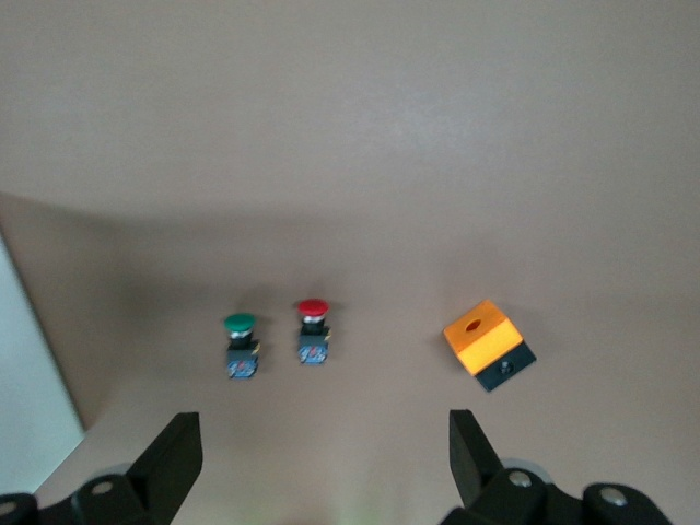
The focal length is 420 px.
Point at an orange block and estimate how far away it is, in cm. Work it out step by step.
Pixel: (482, 334)
Endpoints: (456, 354), (507, 318)
Size in the image = √((507 - 456)² + (354 - 318)²) = 62 px
True size ≈ 7.1 cm
Distance from the camera = focal length · true size / size in the image = 420 · 7.1 / 62 = 48.1 cm
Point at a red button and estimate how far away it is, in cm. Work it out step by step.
Pixel: (312, 306)
Endpoints: (298, 307), (328, 307)
Size in the image = 328 - 298 = 30 px
True size ≈ 3.8 cm
Distance from the camera = focal length · true size / size in the image = 420 · 3.8 / 30 = 53.2 cm
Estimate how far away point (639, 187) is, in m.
0.515
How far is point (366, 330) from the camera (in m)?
0.558
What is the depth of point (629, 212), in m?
0.523
